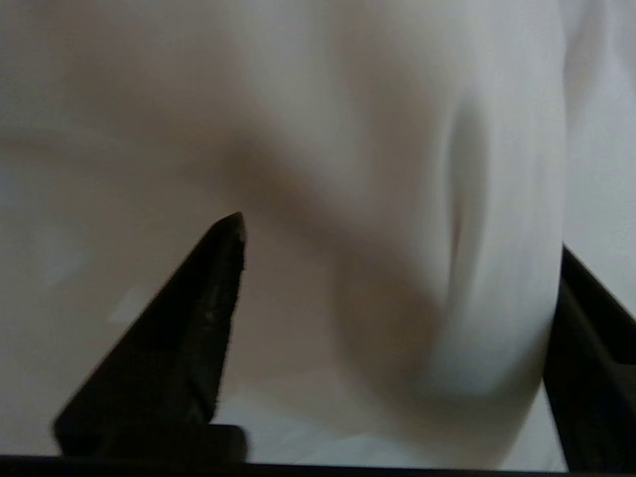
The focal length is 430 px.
Operator: Depth to the spot at (324,452), please. Give it in inches. No need to be exact. Digits only.
Robot: 7
Operator: What's the length of the vector from the spot at (128,235) to the spot at (40,436), in inches? No need to be exact. Digits only.
Robot: 4
Operator: please estimate depth for the spot at (82,163)
Give it in inches. No need to be exact. Digits only.
Robot: 7
Operator: The spot at (12,411) is how far from the camera, in inches? No need to be exact. Digits only.
Robot: 7
Operator: quick q: the spot at (40,436) under 3.5 inches from the cam? Reply YES or NO.
Robot: NO
Operator: Does the spot at (106,167) fall at a range of less than 17 inches from the camera? Reply YES or NO.
Robot: YES
